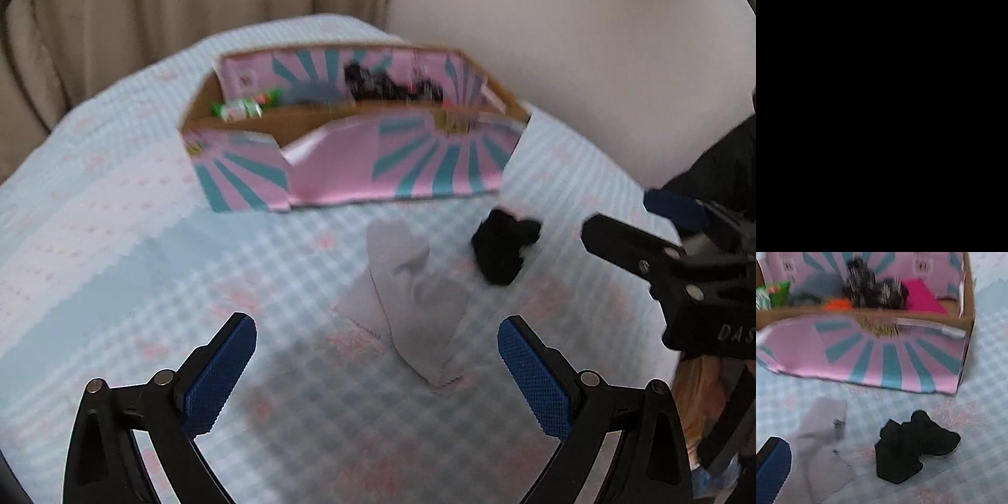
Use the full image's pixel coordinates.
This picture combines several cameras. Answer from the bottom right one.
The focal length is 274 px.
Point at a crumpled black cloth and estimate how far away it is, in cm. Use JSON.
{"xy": [912, 452], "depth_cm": 22.6}
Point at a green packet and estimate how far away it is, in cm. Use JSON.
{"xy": [768, 294], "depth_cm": 32.0}
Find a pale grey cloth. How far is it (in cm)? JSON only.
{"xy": [819, 460], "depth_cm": 24.5}
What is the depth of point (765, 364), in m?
0.332
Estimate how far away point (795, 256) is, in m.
0.384
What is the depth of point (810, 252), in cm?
37.6
